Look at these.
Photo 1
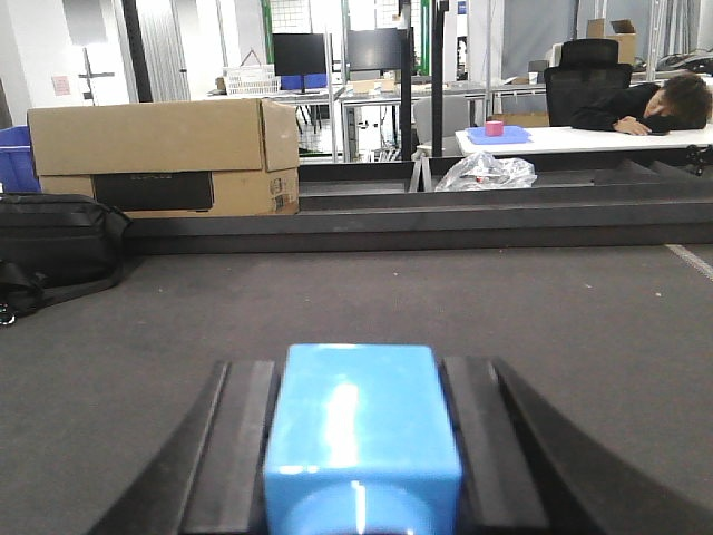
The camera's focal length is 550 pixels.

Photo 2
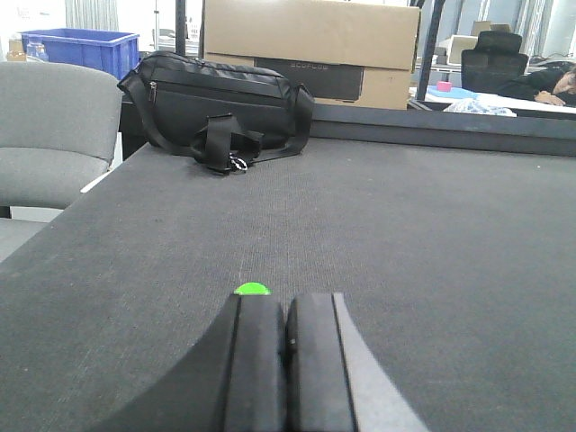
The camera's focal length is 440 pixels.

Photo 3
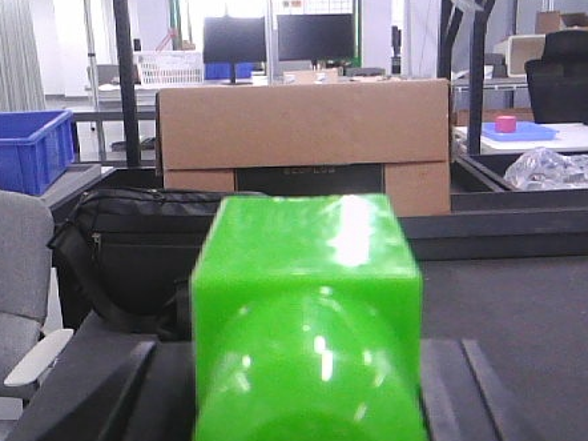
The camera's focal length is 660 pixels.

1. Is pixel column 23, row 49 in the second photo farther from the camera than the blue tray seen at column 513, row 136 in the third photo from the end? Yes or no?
No
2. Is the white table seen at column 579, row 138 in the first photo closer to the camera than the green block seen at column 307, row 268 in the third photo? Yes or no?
No
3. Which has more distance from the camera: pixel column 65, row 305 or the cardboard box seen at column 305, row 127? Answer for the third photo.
pixel column 65, row 305
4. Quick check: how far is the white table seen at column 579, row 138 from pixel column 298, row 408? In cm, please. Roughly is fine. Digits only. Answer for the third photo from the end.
231
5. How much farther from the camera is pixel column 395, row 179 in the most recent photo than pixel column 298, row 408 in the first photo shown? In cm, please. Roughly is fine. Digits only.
95
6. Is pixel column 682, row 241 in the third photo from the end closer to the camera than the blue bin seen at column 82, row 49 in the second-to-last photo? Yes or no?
Yes
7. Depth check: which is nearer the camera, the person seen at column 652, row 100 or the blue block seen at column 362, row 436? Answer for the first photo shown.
blue block
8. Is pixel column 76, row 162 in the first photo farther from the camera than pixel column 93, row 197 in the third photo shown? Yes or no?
Yes
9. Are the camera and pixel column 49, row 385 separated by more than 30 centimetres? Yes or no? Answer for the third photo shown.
Yes
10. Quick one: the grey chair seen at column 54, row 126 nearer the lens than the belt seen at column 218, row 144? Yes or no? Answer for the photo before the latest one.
No
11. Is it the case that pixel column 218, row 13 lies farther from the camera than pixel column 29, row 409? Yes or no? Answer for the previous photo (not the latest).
Yes
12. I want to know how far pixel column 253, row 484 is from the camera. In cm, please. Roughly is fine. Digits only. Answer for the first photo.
8
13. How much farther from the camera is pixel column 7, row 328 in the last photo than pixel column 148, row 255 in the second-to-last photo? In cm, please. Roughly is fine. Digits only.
79
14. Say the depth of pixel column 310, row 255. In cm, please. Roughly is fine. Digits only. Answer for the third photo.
9
